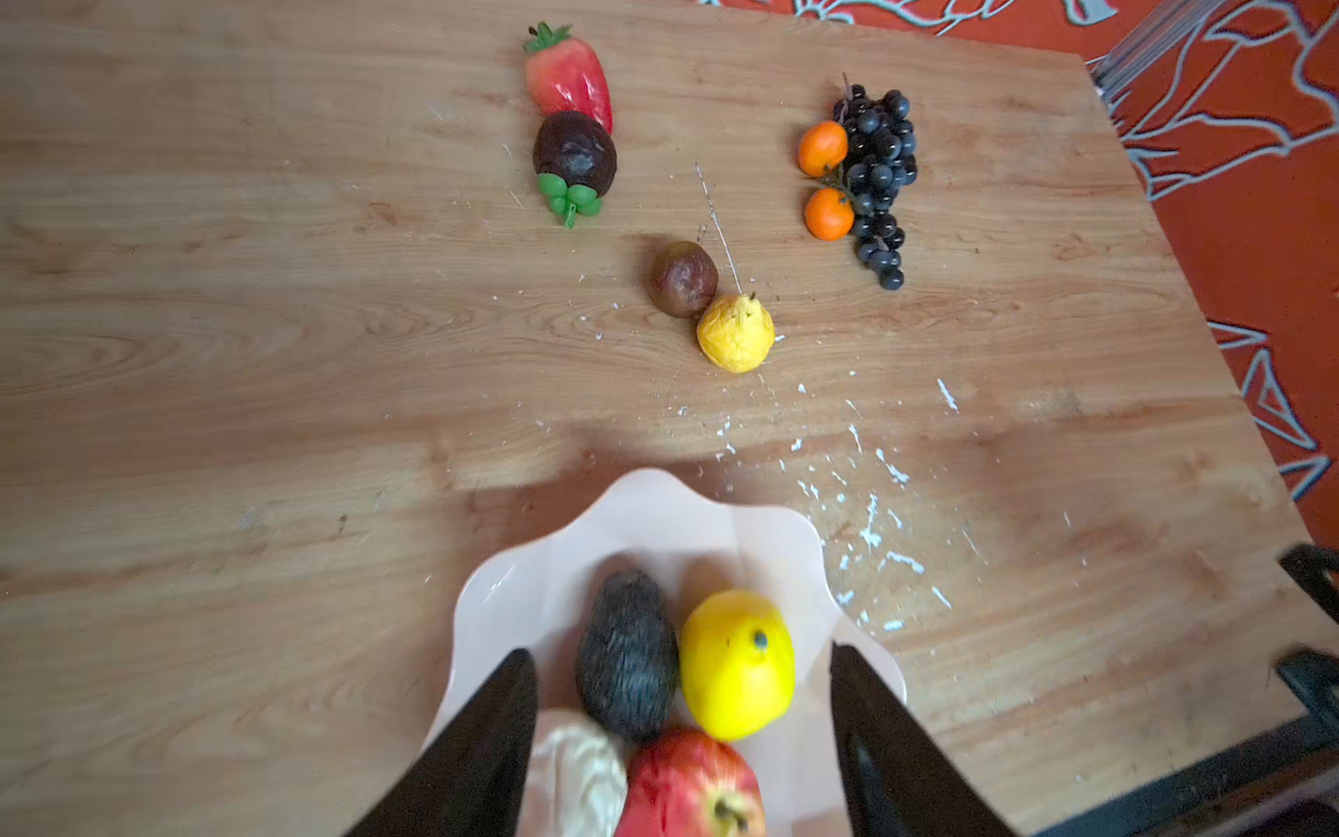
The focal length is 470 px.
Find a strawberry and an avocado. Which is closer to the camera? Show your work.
Strawberry: at (565, 74), depth ≈ 35.9 cm
Avocado: at (630, 646), depth ≈ 23.8 cm
Compare the depths: 23.8 < 35.9
Closer to the camera: avocado
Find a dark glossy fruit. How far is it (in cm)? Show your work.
Position in the image: (681, 283)
Opposite edges: (654, 264), (714, 294)
Size in the image = √((714 − 654)² + (294 − 264)²) = 67 px
Actual size ≈ 4.8 cm
Depth = focal length × actual size ÷ size in the image = 470 × 4.8 ÷ 67 = 33.7 cm
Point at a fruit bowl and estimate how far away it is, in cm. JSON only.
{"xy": [704, 545], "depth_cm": 29.3}
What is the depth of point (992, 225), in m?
0.488
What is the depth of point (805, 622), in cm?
28.9
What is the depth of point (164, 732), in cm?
23.9
